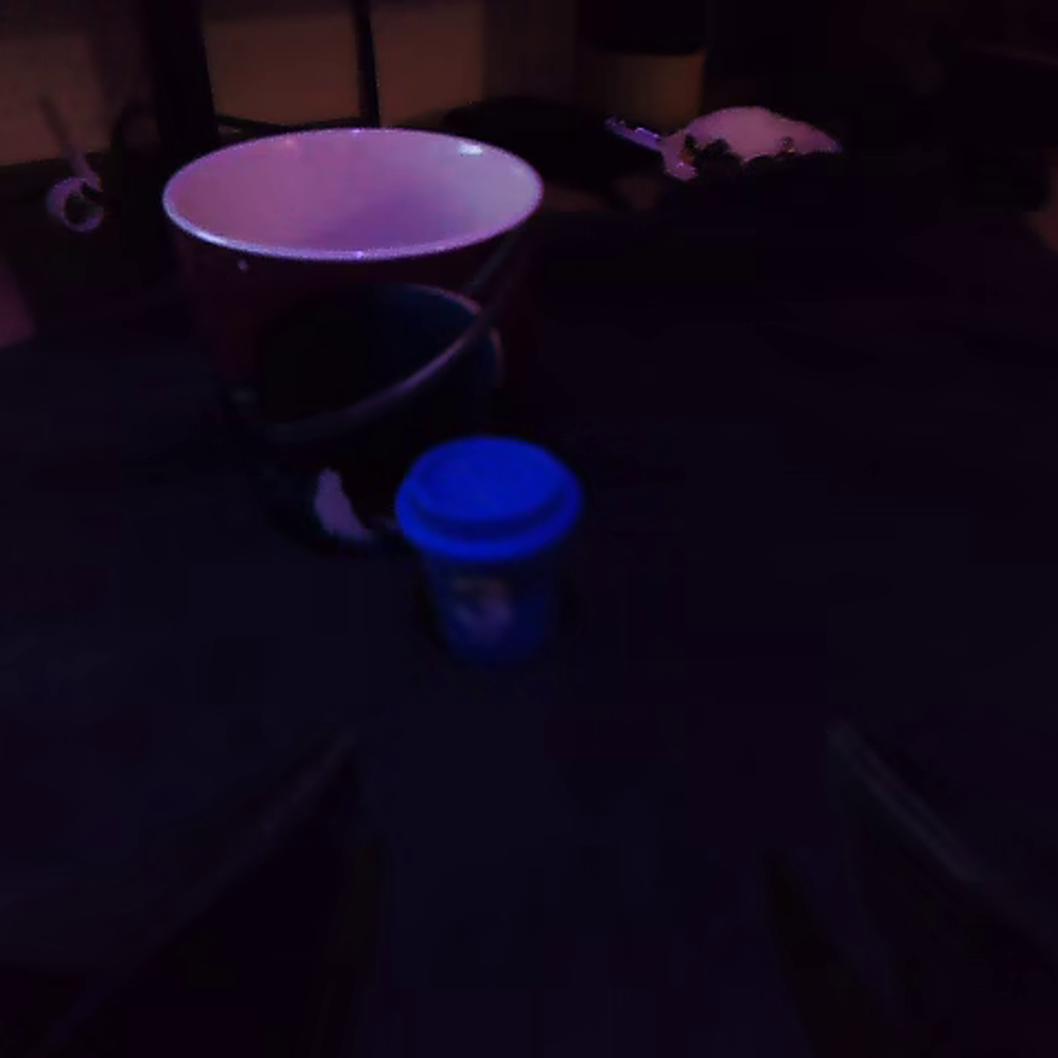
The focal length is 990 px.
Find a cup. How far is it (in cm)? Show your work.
Position in the image: (488, 505)
Edge pixels: (489, 437), (489, 662)
Apparent span = 662 - 437 = 225 px
True span: about 4.7 cm
Depth = focal length * true span / apparent span = 990 * 4.7 / 225 = 20.7 cm
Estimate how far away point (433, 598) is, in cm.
20.8
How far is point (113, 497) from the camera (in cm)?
25.3
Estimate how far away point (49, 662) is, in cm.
20.7
